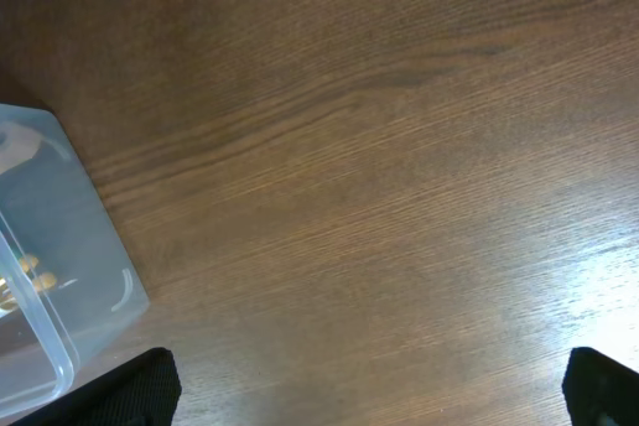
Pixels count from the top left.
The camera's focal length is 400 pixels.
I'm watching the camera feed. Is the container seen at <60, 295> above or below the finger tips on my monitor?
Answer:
Above.
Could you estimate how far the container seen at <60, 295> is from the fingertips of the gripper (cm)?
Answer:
22.8 cm.
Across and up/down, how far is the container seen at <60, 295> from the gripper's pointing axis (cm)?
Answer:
Left: 18.1 cm, down: 6.6 cm.
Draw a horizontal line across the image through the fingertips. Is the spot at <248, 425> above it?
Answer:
No.
